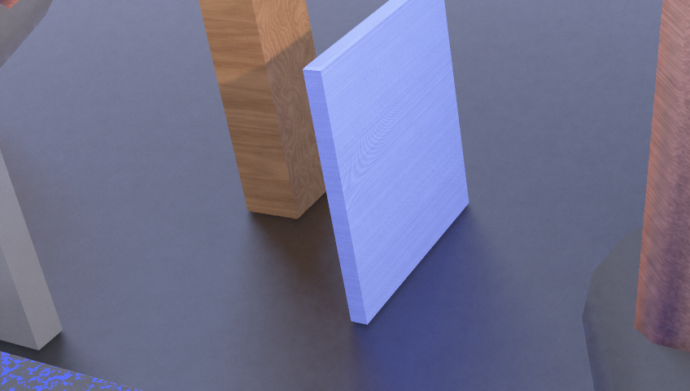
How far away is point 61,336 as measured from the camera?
218.8 cm

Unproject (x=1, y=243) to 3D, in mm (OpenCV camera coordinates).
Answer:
(-622, 86, 2036)

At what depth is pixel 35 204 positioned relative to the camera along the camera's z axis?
269.8cm

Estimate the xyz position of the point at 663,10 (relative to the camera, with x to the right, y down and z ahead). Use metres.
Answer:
(0.090, -0.052, 0.318)

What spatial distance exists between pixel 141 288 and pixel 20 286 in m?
0.277

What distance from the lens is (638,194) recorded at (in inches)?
90.65

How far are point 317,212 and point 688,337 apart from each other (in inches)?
83.17

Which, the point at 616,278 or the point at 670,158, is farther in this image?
the point at 616,278

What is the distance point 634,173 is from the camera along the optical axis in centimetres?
237.9

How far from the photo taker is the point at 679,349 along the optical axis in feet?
1.144

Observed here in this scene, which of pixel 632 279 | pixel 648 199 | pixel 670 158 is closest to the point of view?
pixel 670 158

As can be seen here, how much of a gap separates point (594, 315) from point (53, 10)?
3.833m

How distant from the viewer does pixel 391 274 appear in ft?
6.926

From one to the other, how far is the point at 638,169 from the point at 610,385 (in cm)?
209.1

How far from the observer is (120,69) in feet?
11.136

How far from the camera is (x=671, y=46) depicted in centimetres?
31.6

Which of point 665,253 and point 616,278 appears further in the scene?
point 616,278

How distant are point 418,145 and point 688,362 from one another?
5.916ft

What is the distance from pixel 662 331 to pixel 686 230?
4.0 centimetres

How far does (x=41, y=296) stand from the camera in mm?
2140

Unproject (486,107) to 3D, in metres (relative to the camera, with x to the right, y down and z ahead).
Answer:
(0.347, -0.215, 2.765)

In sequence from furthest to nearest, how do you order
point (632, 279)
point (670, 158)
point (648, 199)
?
1. point (632, 279)
2. point (648, 199)
3. point (670, 158)

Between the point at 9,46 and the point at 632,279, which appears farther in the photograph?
the point at 632,279
